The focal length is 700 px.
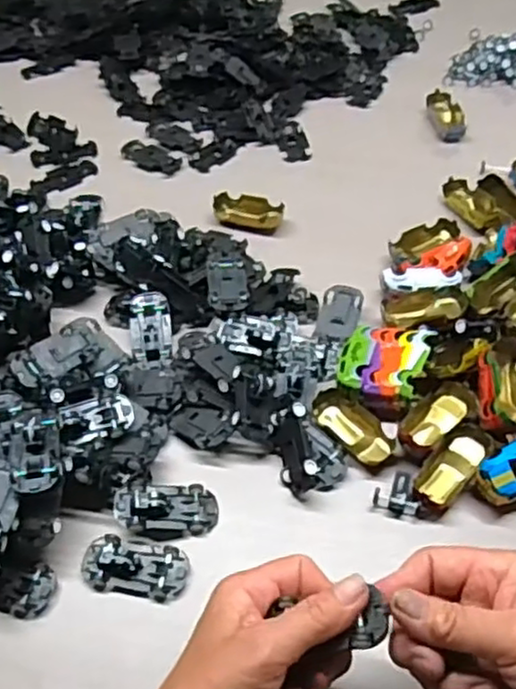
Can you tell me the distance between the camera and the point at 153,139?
0.723 meters

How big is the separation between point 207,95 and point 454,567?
23.05 inches

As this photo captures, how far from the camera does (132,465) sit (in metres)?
0.456

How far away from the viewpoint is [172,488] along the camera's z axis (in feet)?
1.483

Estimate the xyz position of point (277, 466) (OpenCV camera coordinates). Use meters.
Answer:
(0.013, 0.084, 0.479)

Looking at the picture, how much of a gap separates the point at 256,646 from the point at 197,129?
0.565 metres

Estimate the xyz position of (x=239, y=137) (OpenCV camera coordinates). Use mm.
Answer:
(-18, -208, 731)

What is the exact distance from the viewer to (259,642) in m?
0.300

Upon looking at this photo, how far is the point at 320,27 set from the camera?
32.91 inches

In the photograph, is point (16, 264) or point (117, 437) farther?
point (16, 264)

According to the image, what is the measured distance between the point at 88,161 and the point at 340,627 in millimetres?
544

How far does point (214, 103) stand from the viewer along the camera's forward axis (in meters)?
0.763

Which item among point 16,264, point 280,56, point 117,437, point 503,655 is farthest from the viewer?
point 280,56

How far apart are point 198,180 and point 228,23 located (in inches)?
10.61

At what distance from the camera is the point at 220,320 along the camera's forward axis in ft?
1.795

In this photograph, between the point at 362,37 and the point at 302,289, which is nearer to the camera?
the point at 302,289

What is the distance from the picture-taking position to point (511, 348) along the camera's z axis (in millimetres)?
494

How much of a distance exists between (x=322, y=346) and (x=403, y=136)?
312mm

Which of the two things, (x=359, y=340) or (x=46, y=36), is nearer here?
(x=359, y=340)

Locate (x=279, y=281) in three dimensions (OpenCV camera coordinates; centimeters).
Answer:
(1.8, -5.0, 57.5)

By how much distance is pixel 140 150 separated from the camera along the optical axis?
2.338 feet

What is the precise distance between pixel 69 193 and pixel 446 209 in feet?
1.158

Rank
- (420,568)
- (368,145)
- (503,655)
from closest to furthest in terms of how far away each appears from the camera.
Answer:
(503,655) → (420,568) → (368,145)
